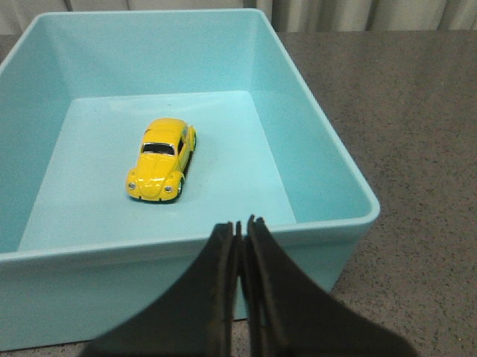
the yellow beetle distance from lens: 32.0 centimetres
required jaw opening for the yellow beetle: 4.5 centimetres
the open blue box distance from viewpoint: 18.2 centimetres
